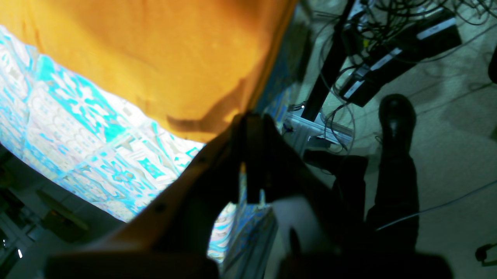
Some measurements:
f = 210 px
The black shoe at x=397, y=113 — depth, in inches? In this image, the depth of the black shoe at x=397, y=113 is roughly 29.4 in.
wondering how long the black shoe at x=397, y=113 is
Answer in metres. Measured along its longest side, the black shoe at x=397, y=113 is about 0.206 m.
